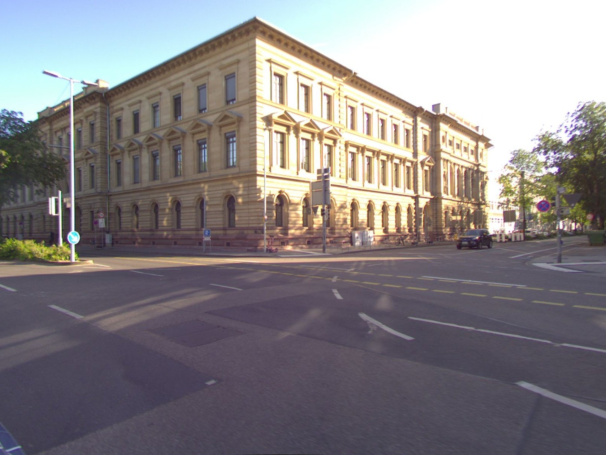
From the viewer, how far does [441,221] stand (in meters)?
50.9

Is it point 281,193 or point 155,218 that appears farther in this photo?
point 155,218

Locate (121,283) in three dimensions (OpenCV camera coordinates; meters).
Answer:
(-5.25, 1.57, 10.64)

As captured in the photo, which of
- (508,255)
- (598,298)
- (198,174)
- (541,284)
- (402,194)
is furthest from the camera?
(402,194)

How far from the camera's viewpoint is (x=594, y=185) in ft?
127

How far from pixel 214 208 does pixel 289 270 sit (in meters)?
17.5

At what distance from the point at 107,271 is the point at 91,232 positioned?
30.9m

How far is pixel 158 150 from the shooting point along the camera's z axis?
114ft

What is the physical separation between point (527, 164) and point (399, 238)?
30349mm

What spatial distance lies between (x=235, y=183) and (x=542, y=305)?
945 inches

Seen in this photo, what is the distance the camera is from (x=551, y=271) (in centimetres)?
1493

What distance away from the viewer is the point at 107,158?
40479mm

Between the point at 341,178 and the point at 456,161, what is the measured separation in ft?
91.4

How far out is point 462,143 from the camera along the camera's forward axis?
58445mm

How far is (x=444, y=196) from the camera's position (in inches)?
1993

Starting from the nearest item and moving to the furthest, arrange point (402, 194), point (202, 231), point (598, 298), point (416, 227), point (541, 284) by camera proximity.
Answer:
point (598, 298)
point (541, 284)
point (202, 231)
point (402, 194)
point (416, 227)

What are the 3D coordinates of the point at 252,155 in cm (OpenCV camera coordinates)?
(-376, -516, 2782)

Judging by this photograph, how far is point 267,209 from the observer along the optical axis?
1111 inches

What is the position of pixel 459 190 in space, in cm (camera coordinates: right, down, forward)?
(2342, -546, 5807)

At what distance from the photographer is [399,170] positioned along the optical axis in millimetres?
45189

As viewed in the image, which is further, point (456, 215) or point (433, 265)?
point (456, 215)

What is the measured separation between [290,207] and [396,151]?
66.2 ft

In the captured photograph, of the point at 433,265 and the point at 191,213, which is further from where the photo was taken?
the point at 191,213
